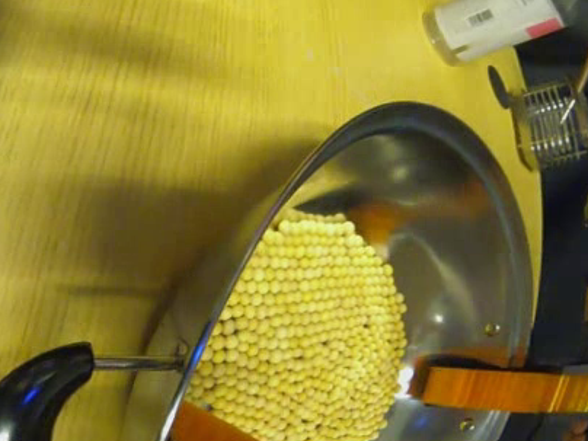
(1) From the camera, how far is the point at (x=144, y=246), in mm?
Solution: 172
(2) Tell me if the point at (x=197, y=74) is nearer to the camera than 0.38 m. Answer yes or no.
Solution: yes
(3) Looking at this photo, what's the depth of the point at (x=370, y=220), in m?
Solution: 0.244
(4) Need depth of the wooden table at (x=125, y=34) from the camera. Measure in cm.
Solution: 17.5
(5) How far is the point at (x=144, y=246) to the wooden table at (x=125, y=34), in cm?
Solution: 10.3
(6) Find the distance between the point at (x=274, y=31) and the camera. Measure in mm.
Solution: 238
